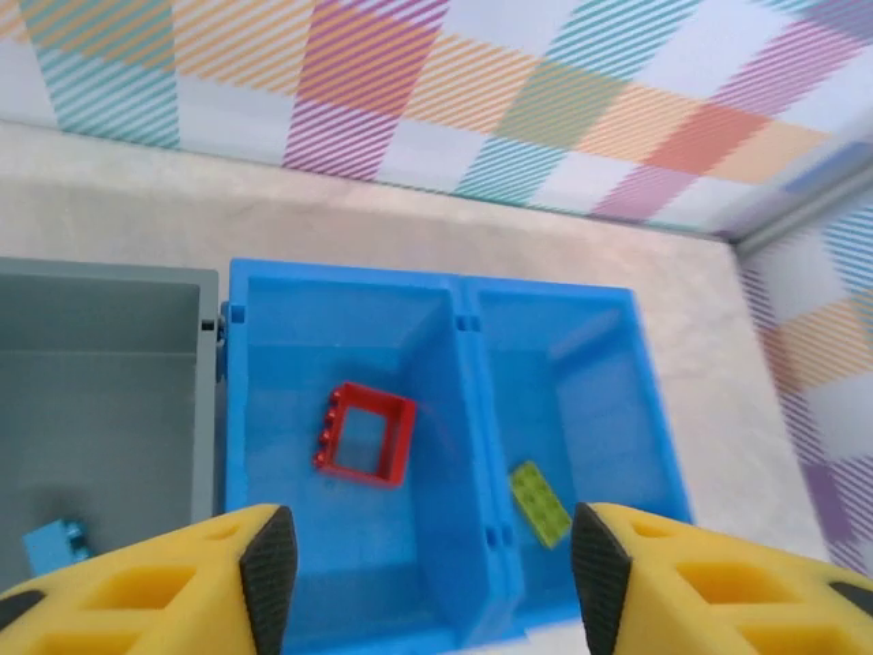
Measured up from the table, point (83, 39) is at 4 inches.
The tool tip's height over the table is 12 inches.
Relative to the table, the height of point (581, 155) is 3 inches.
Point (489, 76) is 5 inches above the table.
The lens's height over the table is 16 inches.
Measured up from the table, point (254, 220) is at 0 inches.
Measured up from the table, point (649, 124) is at 5 inches.
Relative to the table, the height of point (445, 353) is 4 inches.
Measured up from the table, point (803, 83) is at 8 inches.
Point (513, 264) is 0 inches above the table.
